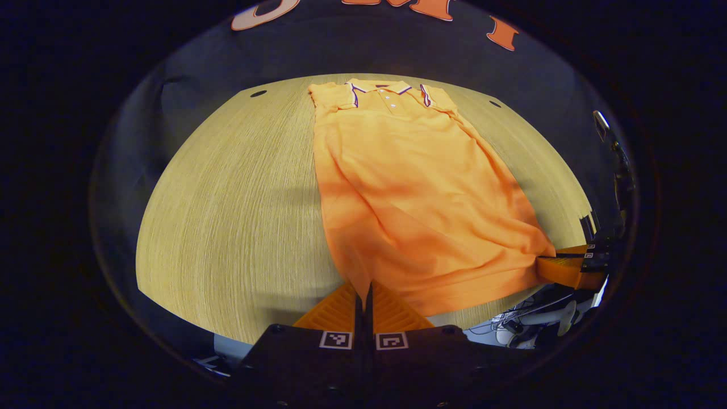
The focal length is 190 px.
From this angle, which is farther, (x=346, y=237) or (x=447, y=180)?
(x=447, y=180)

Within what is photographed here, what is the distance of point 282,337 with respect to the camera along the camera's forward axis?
2.26 inches

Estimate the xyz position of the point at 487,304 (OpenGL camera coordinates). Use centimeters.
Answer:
(12.0, -10.4, -11.9)

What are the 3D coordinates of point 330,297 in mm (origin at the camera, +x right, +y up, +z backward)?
(-22, -69, -109)

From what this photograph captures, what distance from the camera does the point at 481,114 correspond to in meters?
0.335

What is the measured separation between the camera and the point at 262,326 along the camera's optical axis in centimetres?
10.6

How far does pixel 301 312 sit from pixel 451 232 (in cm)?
15.6

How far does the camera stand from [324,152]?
0.699 feet

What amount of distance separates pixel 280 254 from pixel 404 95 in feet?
1.413

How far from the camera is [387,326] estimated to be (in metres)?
0.078

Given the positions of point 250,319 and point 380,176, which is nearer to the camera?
point 250,319

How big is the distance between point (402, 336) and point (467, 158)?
249 millimetres

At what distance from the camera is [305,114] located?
27.8 centimetres

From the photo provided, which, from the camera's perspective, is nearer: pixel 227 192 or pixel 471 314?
pixel 471 314

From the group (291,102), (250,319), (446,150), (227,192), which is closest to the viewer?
(250,319)

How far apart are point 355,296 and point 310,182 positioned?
13.9 centimetres

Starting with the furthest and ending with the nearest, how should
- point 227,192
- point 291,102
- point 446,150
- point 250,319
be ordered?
point 291,102 > point 446,150 > point 227,192 > point 250,319

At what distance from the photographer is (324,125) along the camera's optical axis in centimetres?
24.6

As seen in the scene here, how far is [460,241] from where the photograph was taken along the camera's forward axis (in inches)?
5.95

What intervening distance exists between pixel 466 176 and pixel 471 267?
126mm

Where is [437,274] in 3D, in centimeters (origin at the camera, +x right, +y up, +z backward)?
(6.3, -6.3, -13.5)

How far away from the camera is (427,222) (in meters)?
0.161

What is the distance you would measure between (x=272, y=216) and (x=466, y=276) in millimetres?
196
